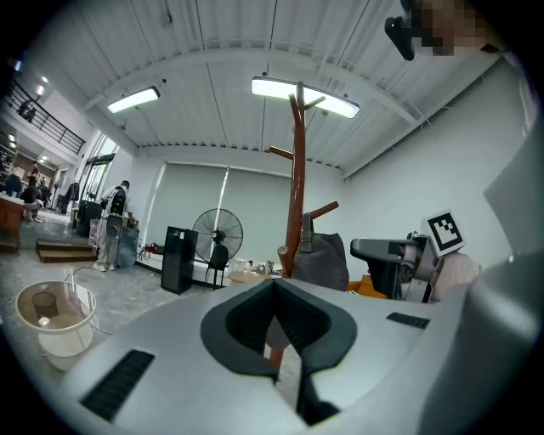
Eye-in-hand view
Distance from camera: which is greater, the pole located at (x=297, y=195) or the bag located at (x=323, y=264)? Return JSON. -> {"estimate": "pole"}
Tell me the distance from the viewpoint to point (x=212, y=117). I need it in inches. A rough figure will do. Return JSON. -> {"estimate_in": 68}
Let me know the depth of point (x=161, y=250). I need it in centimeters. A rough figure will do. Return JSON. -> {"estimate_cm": 217}
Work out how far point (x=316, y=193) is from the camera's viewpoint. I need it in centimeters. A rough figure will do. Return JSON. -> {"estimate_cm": 278}
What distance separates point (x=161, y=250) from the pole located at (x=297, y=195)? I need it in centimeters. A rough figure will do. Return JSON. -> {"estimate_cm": 315}
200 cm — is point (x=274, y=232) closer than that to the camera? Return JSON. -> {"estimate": false}
